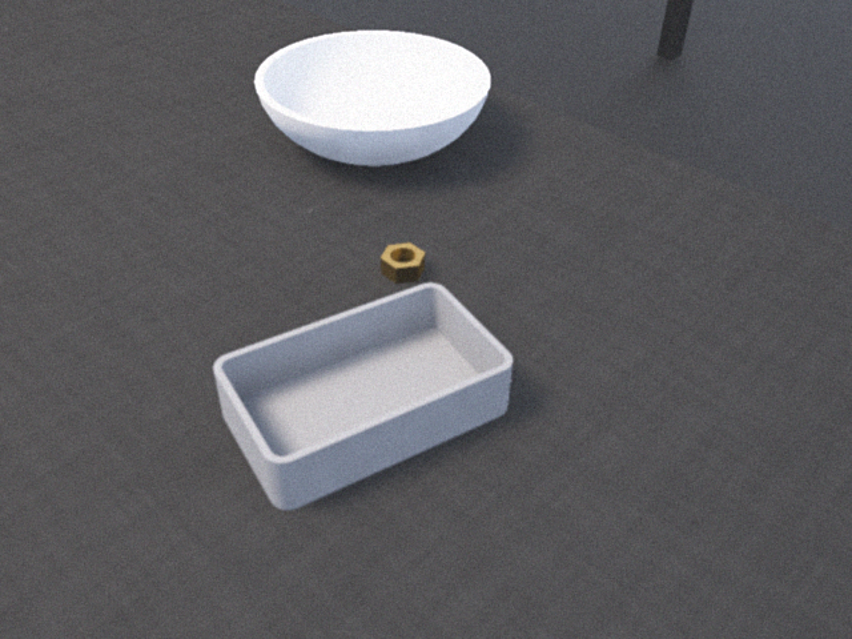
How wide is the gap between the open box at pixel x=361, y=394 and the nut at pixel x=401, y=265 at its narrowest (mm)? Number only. 23
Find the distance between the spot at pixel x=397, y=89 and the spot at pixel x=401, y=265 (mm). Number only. 128
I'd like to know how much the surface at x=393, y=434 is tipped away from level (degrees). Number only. 90
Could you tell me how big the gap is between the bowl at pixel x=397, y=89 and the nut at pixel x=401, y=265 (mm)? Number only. 44
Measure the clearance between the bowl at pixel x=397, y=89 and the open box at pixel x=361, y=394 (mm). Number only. 77
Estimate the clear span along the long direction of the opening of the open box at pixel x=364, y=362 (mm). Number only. 66
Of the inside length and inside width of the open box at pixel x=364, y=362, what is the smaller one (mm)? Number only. 38
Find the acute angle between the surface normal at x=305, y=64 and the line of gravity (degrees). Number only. 66
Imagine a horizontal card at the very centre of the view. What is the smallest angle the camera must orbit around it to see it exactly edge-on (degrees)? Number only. 40
